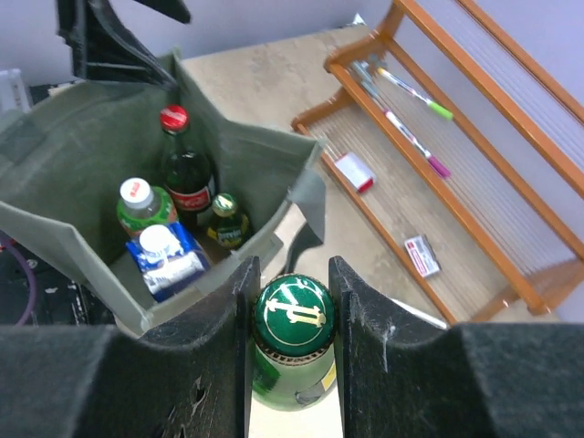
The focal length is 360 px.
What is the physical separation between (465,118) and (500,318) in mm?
358

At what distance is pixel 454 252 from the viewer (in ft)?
2.193

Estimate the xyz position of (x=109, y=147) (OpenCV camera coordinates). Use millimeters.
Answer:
(-220, -89, 415)

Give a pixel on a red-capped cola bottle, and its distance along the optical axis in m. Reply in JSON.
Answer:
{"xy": [173, 119], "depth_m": 0.349}

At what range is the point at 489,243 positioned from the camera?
1.658ft

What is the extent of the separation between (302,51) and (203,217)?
49.6 cm

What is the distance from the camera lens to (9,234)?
0.343 metres

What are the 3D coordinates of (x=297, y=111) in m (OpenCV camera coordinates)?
(-0.002, -0.229, 0.732)

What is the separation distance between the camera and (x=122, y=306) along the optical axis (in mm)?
294

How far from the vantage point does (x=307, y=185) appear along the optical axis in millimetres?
336

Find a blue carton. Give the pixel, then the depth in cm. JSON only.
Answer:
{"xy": [168, 260], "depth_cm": 34.4}

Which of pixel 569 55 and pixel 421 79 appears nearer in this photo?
pixel 569 55

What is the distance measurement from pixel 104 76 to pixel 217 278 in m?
0.210

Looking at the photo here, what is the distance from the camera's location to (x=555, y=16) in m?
0.505

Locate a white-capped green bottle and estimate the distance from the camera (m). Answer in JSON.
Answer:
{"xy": [136, 193], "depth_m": 0.382}

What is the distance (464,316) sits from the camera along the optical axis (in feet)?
2.043

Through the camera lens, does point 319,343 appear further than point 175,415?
Yes

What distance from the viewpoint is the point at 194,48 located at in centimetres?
76.8

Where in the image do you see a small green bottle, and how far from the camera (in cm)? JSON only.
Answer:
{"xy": [224, 205], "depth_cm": 42.9}

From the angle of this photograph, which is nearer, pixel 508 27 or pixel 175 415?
pixel 175 415

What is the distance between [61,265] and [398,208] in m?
0.548
